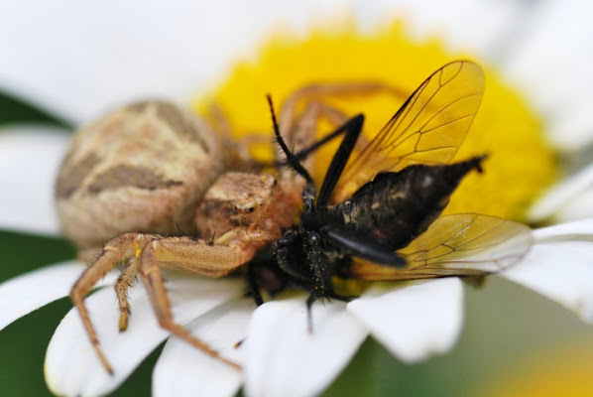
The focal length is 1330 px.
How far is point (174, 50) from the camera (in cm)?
6.4
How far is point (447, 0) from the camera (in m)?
0.063
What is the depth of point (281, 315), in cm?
4.1
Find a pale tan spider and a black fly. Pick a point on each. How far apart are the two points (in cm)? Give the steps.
Pale tan spider: pixel (177, 194), depth: about 4.7 cm
Black fly: pixel (393, 202), depth: about 4.1 cm
Difference in the image plane: about 0.7 cm
Depth difference = 4.7 - 4.1 = 0.6 cm
Distance = sqrt(difference in the image plane^2 + depth difference^2) = sqrt(0.7^2 + 0.6^2) = 0.9 cm
